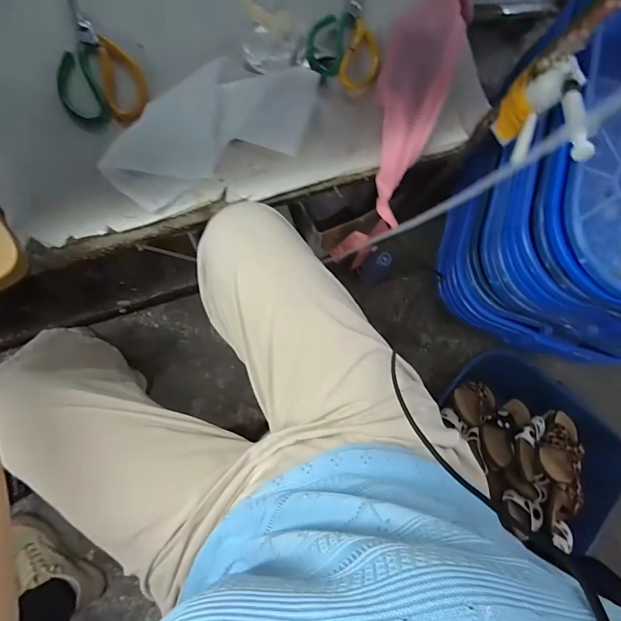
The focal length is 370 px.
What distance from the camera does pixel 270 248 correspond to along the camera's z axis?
414 mm

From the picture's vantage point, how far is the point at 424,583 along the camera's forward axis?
0.164m

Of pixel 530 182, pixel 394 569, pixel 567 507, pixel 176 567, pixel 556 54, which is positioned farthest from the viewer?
pixel 567 507

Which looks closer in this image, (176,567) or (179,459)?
(176,567)

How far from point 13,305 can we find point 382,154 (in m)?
0.817

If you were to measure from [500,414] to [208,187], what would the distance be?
80.3 centimetres

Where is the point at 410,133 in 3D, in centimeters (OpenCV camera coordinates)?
(13.2, -22.7, 48.3)

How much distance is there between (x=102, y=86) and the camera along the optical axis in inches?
20.30

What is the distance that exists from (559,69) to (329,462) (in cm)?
46.5

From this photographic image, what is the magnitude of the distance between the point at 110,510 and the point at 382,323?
2.460ft

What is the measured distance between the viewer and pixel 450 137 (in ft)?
1.783

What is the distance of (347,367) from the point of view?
0.416 metres

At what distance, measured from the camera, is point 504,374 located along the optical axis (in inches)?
36.62

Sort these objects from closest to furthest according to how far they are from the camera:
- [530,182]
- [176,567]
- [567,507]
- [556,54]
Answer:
[556,54]
[176,567]
[530,182]
[567,507]

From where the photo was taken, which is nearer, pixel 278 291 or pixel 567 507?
pixel 278 291

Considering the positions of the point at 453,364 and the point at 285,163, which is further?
the point at 453,364

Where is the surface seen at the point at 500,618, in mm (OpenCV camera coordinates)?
(81, 131, 143)

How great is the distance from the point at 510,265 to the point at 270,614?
23.51 inches

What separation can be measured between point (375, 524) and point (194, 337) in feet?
2.607

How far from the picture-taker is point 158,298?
891mm

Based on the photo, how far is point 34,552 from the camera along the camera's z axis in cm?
82.8

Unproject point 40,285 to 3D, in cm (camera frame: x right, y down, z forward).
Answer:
(-59.2, -5.0, 87.1)

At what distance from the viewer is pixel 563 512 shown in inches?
31.95
